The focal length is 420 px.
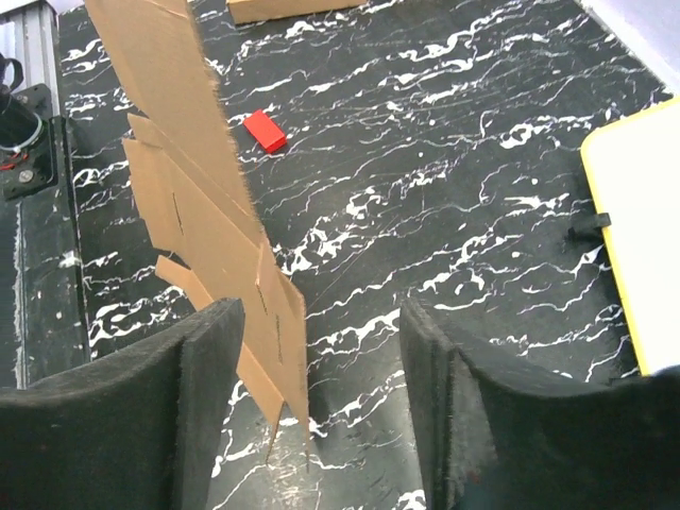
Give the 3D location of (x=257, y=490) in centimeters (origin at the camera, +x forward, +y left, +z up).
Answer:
(36.1, 7.2, -20.1)

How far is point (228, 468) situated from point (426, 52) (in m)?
0.533

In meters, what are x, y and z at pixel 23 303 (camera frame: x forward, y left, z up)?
(0.472, 0.362, -0.051)

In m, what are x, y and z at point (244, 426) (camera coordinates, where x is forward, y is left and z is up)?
(0.384, 0.089, -0.155)

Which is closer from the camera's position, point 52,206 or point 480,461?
point 480,461

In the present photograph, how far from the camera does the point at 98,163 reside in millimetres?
545

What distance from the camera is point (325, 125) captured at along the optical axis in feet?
1.695

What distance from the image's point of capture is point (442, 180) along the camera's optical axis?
1.516 feet

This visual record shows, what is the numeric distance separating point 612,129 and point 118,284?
1.778 feet

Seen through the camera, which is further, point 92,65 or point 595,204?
point 92,65

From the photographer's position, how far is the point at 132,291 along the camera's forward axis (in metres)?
0.459

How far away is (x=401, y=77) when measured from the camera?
532 mm

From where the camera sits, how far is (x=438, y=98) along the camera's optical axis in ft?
1.674

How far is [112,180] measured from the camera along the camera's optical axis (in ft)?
1.736

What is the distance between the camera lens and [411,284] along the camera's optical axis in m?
0.418

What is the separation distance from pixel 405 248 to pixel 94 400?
38.6 cm

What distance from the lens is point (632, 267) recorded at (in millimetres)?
361

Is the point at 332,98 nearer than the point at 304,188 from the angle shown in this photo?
No

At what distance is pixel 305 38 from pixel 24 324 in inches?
19.88

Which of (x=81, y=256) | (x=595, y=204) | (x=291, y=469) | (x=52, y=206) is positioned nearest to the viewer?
(x=291, y=469)

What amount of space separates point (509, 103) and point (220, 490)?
510mm

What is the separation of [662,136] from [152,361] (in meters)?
0.458

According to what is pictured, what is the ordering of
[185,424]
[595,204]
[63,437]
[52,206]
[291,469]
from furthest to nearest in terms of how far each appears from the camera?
[52,206], [595,204], [291,469], [185,424], [63,437]
